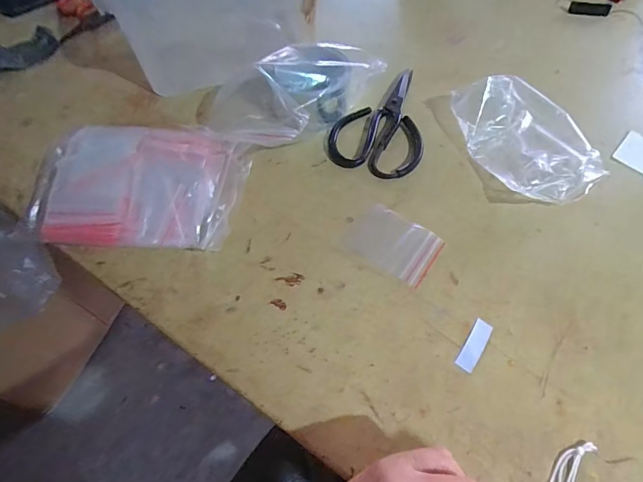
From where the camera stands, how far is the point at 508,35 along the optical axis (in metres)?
0.555

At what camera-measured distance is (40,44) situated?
1.714 ft

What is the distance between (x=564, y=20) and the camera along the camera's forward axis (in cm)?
57.4

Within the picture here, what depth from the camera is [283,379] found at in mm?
328

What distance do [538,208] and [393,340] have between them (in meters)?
0.219

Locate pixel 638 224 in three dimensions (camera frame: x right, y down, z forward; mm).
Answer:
(330, -17, 394)

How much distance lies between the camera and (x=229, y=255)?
15.29 inches

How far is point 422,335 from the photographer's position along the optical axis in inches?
13.46

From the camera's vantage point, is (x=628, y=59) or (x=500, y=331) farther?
(x=628, y=59)

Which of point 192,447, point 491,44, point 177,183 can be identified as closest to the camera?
point 177,183

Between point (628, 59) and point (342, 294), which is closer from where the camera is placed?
point (342, 294)

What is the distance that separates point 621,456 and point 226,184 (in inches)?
15.45

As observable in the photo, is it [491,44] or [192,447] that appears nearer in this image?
[491,44]

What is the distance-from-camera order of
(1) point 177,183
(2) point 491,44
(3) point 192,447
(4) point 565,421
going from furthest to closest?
(3) point 192,447 > (2) point 491,44 > (1) point 177,183 > (4) point 565,421

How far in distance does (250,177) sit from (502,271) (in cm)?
27.0

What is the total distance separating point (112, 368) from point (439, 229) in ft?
3.259

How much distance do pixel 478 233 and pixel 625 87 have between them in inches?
12.93

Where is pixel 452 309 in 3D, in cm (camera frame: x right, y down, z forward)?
(11.8, 6.2, 35.3)

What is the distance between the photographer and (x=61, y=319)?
39.45 inches

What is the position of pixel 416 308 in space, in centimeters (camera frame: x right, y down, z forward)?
(8.6, 6.1, 35.6)

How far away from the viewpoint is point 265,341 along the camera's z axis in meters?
0.344

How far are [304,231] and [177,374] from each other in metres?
0.860

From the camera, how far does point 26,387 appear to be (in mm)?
988
